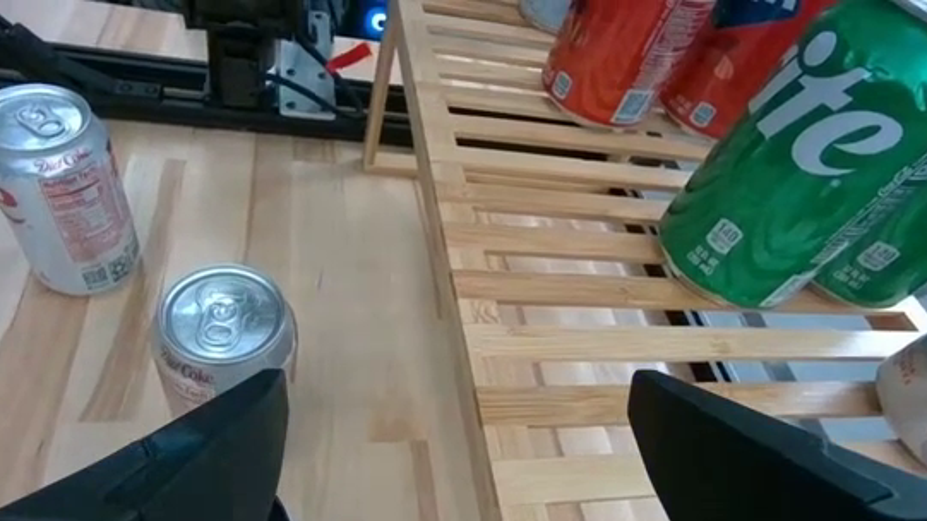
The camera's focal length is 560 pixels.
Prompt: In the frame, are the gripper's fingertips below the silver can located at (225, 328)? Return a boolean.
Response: True.

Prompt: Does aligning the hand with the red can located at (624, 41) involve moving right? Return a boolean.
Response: true

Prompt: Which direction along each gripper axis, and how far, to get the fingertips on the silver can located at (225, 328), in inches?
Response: Using the gripper's own axes, the move from the fingertips to the silver can located at (225, 328) is 3.8 in left, 1.6 in down and 5.0 in forward.

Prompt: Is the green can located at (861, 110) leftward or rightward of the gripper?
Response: Aligning the TCP with the green can located at (861, 110) requires a shift to the right.

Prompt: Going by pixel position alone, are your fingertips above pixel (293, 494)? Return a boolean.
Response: True.

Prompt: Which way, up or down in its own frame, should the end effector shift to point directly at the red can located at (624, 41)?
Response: For pointing at the red can located at (624, 41), the required vertical shift in the gripper's frame is up.

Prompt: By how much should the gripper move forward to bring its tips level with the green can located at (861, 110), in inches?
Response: Moving straight along its axis, the tool tip reaches the level of the green can located at (861, 110) after 3.4 in.

